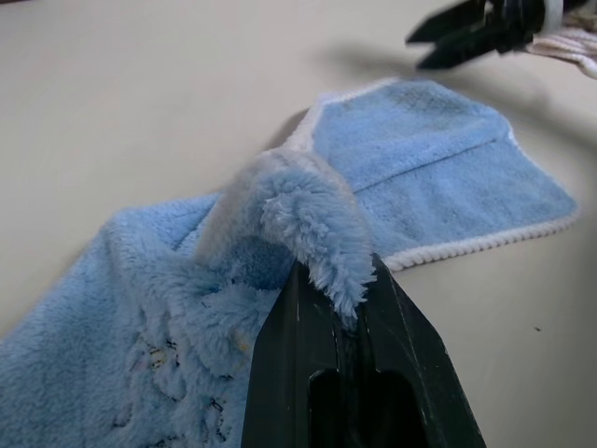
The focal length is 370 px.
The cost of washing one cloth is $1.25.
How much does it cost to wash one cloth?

Washing one cloth costs $1.25.

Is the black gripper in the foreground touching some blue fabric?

Yes, it is.

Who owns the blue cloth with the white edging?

The photo can't show who owns that cloth.

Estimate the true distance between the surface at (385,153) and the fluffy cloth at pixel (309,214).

19.6 centimeters

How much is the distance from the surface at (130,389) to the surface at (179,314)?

3.0 centimeters

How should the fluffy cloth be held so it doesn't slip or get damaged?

Pinch a thick fold firmly and lift slowly.

